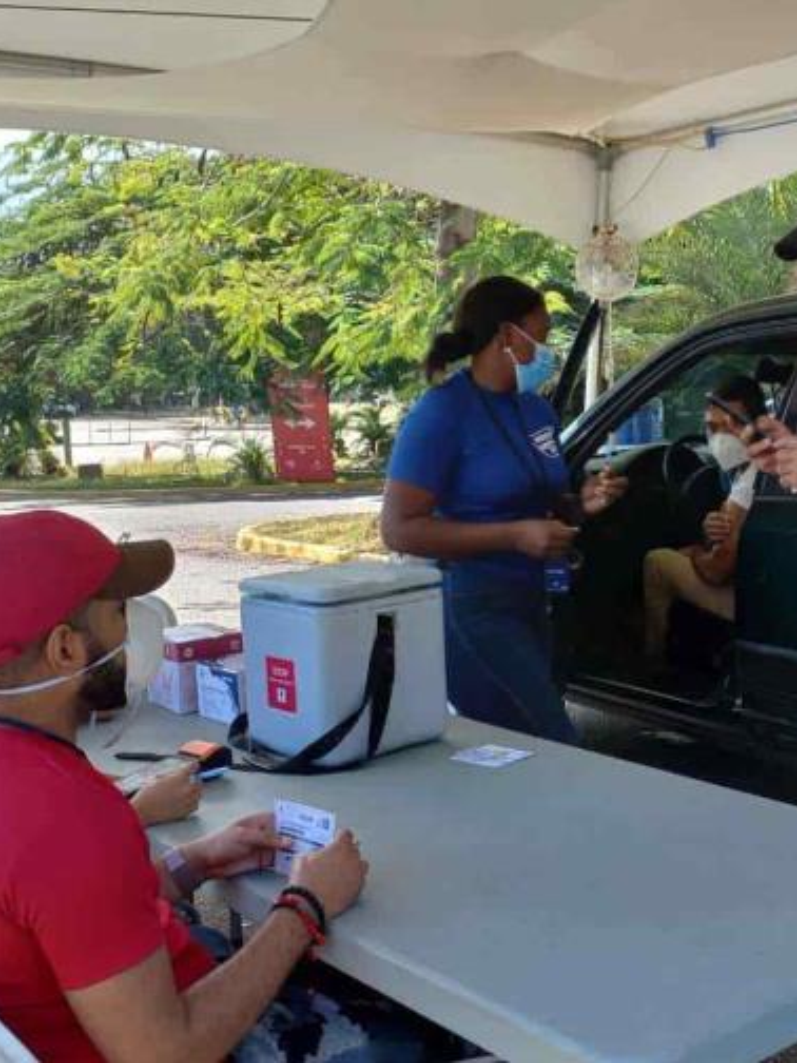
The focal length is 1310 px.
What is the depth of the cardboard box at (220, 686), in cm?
267.8
